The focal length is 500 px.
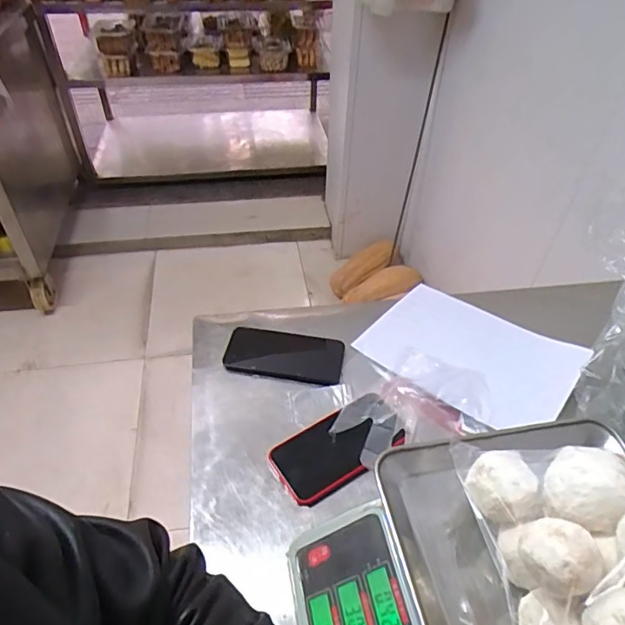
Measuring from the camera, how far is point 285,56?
91.06 inches

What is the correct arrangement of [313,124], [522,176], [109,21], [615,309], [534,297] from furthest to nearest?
[313,124]
[109,21]
[522,176]
[534,297]
[615,309]

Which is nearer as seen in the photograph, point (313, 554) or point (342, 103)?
point (313, 554)

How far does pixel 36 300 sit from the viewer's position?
1729 millimetres

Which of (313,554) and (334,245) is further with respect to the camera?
(334,245)

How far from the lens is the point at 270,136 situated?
2.670 metres

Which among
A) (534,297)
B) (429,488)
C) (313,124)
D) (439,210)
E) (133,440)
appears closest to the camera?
(429,488)

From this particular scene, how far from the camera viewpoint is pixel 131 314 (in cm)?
179.7

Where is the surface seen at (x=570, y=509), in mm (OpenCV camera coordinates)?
(176, 135, 340)

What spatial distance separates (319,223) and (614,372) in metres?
1.624

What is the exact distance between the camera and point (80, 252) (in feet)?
6.303

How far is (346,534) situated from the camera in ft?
1.482

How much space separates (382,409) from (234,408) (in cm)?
18.5

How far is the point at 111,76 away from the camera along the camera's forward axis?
217.4 cm

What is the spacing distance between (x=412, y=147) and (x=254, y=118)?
1.176 m

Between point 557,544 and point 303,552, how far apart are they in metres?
0.234

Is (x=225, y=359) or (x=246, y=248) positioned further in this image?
(x=246, y=248)

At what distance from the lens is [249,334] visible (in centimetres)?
69.9

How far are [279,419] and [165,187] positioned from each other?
6.345 feet

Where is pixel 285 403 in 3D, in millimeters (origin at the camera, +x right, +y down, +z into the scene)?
(-35, 115, 630)

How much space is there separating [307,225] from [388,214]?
0.396 m

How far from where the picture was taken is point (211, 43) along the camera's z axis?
2230mm

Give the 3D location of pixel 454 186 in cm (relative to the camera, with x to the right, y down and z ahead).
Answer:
(51.5, -45.5, 179.9)
